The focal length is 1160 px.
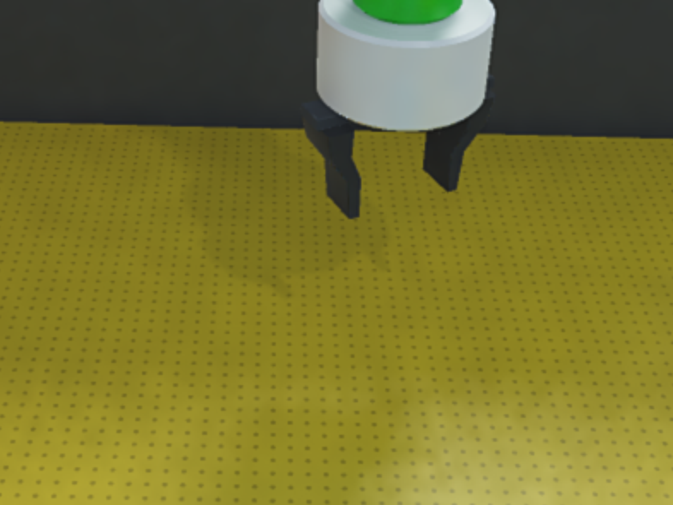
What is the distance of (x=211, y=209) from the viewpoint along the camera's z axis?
2.266ft

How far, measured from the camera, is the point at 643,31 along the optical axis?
0.75 meters

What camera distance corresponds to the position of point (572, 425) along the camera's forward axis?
0.56 meters

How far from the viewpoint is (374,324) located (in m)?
0.61

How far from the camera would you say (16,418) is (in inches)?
21.38

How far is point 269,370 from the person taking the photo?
58.1cm

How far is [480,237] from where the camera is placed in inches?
26.95

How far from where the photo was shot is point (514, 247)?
678mm
